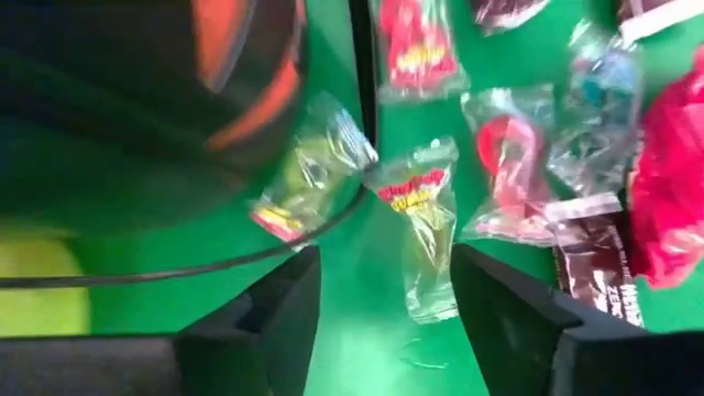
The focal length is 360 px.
| the point at (342, 19) z distance from camera (centimetres) | 18 |
| direct distance the point at (347, 190)–the point at (342, 19) (centimetres) | 9 |
| the point at (413, 336)–the point at (433, 79) distance (centimetres) | 11 |
| distance camera to the point at (572, 290) (centimetres) | 13 |
| range to the point at (433, 79) (centimetres) | 16 |
